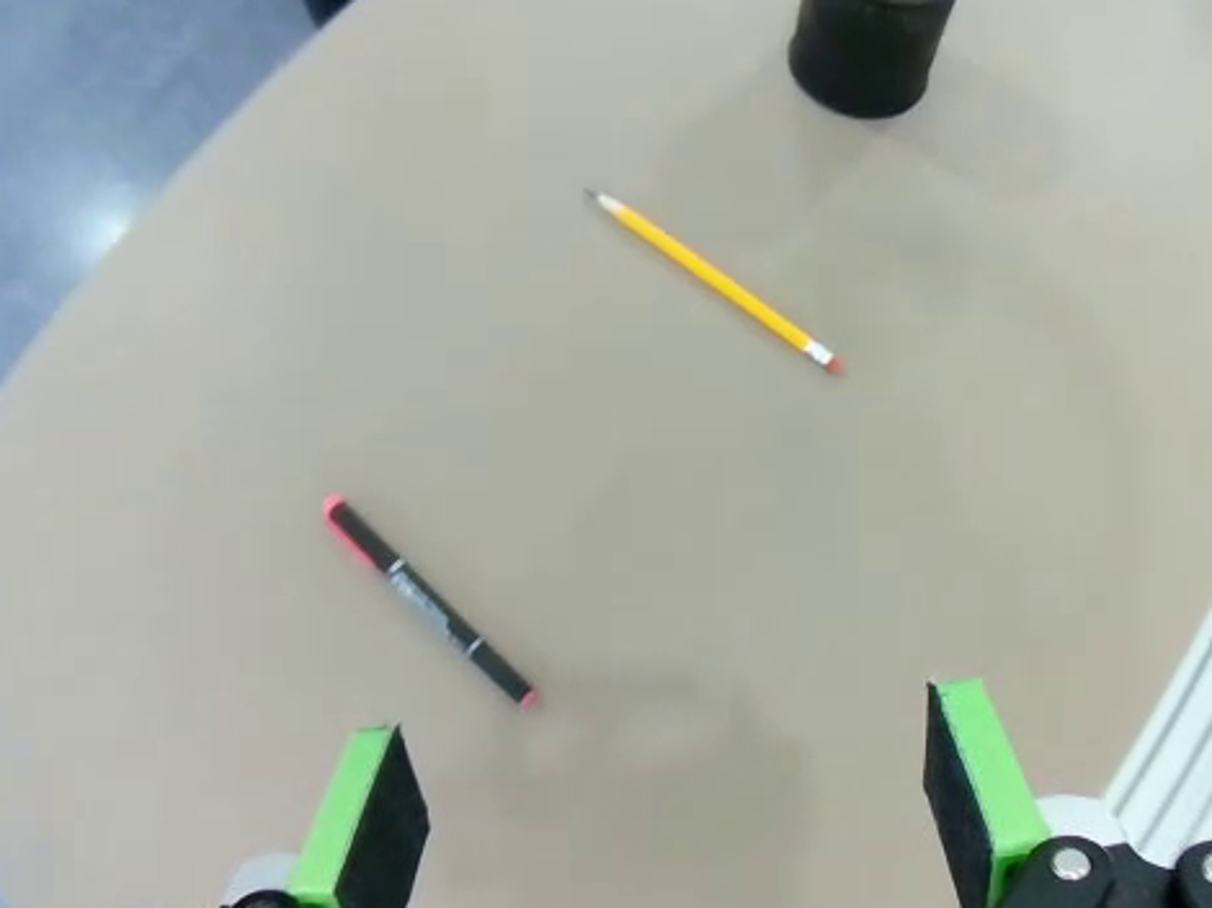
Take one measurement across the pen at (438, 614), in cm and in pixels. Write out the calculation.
True size ≈ 13.9 cm
Edges: (324, 500), (530, 706)
Apparent size = √((530 − 324)² + (706 − 500)²) = 291 px
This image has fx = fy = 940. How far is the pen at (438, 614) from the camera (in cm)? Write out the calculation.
Distance = focal length × true size ÷ apparent size = 940 × 13.9 ÷ 291 = 44.9 cm
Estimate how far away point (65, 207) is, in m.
1.575
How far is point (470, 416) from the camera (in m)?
0.449
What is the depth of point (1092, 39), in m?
0.508
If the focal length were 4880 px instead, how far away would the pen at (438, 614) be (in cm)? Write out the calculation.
Distance = focal length × true size ÷ apparent size = 4880 × 13.9 ÷ 291 = 233.1 cm
